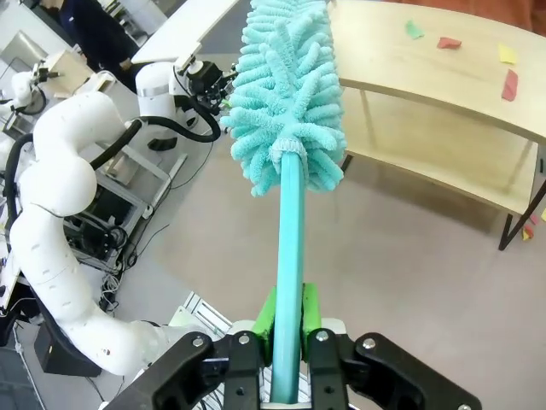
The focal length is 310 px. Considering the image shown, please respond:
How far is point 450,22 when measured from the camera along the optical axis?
0.302m

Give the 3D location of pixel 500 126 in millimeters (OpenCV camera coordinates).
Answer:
(235, -87, 238)

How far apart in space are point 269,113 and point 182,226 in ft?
2.693

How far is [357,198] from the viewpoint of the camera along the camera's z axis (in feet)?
2.155

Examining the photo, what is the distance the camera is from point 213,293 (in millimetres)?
765

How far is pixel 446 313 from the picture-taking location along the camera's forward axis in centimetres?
47.5

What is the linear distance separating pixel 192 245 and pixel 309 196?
0.365 metres

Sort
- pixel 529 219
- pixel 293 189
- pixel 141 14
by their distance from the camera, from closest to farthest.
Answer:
pixel 293 189 < pixel 529 219 < pixel 141 14

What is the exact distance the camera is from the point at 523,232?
43.9 centimetres

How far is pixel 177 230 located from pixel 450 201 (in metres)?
0.745

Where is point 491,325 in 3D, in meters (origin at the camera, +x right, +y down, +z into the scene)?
(0.400, 0.196, 0.420)

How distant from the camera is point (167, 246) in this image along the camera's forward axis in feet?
3.023

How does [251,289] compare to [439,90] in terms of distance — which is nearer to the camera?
[439,90]

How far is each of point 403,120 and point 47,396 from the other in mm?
2273

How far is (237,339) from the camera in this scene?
102 mm

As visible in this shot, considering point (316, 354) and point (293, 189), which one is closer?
point (316, 354)

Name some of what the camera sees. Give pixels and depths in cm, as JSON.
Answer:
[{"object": "duster", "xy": [286, 95], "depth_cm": 14.0}, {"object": "shelf", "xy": [426, 72], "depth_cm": 29.7}]

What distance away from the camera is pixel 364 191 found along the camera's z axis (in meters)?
0.654
